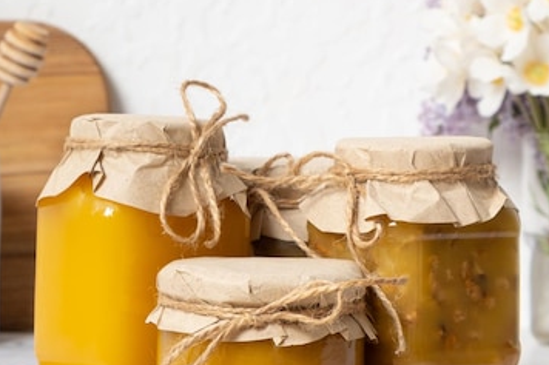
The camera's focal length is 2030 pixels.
1. What depth would a depth sensor at the camera report for the brown paper jar lid at (256, 294)? Reply in plain English.
89 centimetres or so.
2. So how far away from us is the twine bow on jar at (199, 170) in this picture? Reply in plain English.
Estimated at 98 centimetres.
3. At what distance from the camera does the honey dipper at (14, 66) appear? Reply in plain English.
It's 121 centimetres away.
4. Between pixel (494, 277) and the brown paper jar lid at (256, 294), how far is it? Reply in plain English.
Somewhere around 13 centimetres.
5. From the camera, how far is pixel (136, 228)? Reply in plain English.
Pixel (136, 228) sits about 97 centimetres away.
6. What's the depth of pixel (494, 277) in this frame? Reply in plain English.
About 97 centimetres.
